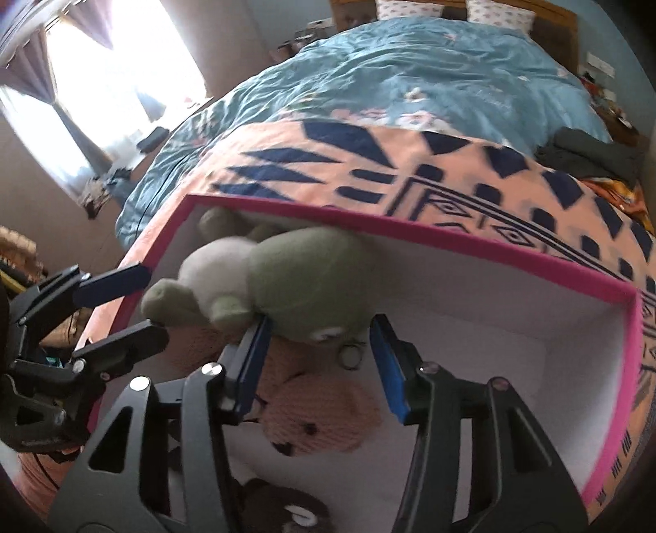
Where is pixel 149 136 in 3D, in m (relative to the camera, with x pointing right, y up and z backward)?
(-1.410, 1.010, -1.584)

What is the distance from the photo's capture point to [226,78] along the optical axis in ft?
5.722

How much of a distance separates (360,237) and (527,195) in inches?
8.33

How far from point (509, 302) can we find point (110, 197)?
213.4 centimetres

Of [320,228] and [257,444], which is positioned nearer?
[320,228]

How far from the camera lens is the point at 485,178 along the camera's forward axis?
0.211 metres

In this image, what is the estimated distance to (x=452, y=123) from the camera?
0.389m

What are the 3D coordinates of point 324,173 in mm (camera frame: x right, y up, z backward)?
(8, 98, -286)

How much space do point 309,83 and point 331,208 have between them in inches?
34.39

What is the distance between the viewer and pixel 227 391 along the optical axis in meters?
0.071

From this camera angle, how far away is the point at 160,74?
138.6 centimetres

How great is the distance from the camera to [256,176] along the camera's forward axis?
33.1 centimetres

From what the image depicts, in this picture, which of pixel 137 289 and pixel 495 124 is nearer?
pixel 137 289

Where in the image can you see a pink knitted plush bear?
[320, 422]

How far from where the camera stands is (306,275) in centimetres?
11.0

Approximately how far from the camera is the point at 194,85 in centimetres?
164.9

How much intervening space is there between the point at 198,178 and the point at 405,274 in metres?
0.400

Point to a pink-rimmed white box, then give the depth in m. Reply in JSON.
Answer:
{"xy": [472, 242], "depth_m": 0.084}

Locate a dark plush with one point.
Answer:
(282, 508)

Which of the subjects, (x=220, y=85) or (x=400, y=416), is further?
(x=220, y=85)
